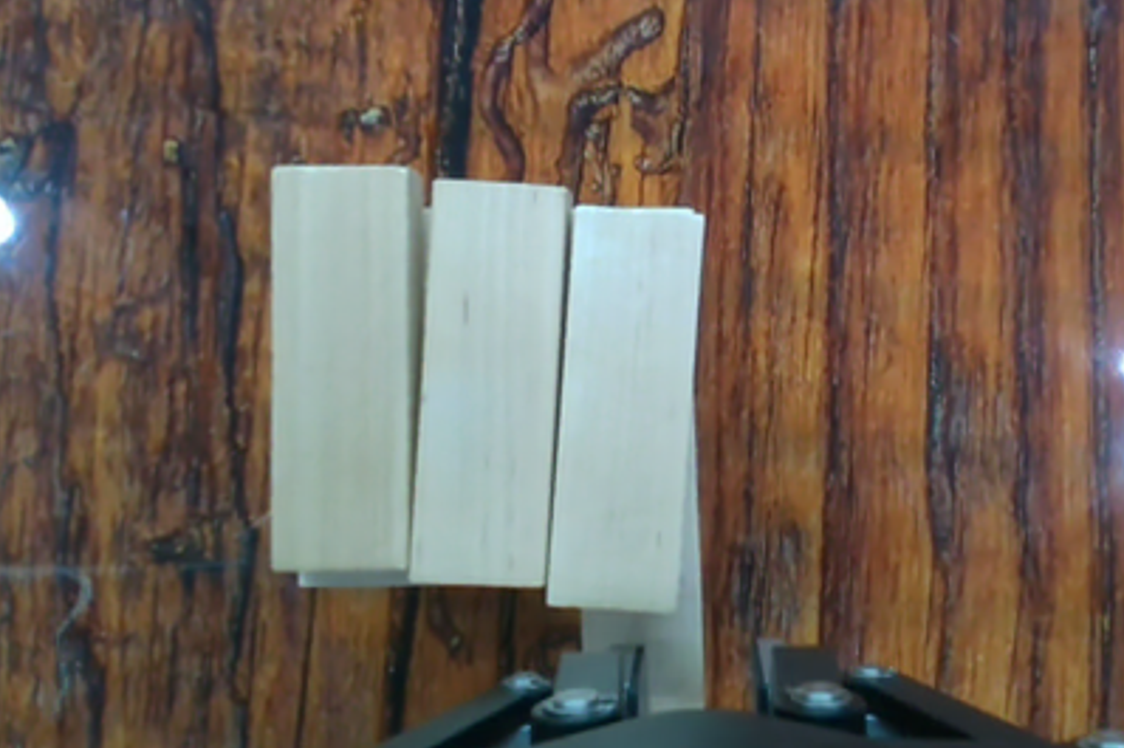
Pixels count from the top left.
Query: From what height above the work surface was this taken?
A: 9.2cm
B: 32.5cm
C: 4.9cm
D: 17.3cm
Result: B
